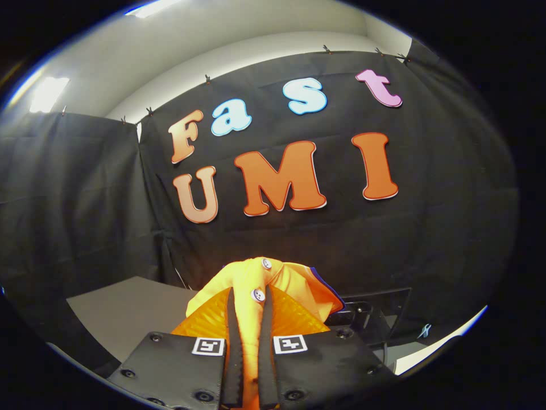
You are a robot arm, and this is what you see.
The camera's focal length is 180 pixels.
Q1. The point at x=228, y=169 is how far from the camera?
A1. About 86.1 centimeters

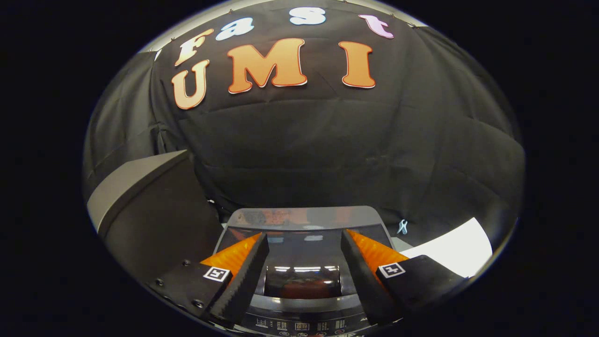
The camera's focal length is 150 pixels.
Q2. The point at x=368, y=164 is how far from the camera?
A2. About 77.6 centimeters

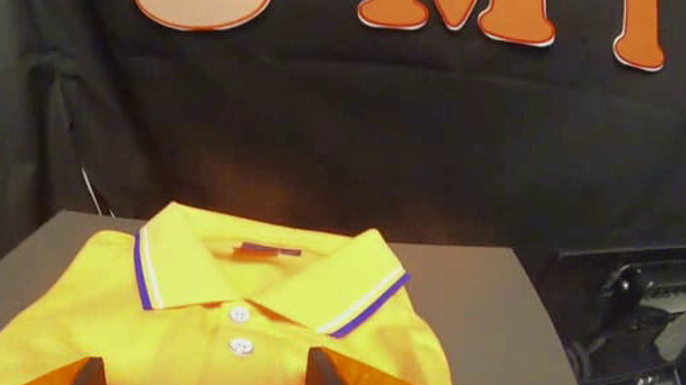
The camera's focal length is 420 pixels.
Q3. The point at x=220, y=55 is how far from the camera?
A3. About 70.5 centimeters

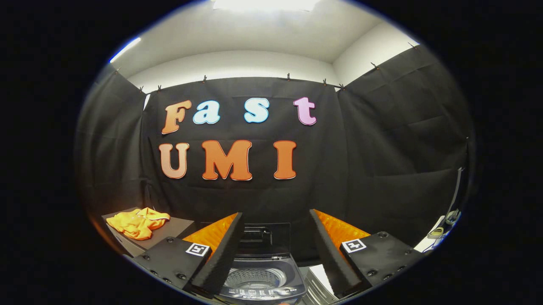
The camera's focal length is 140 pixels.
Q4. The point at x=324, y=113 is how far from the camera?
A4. About 107.2 centimeters

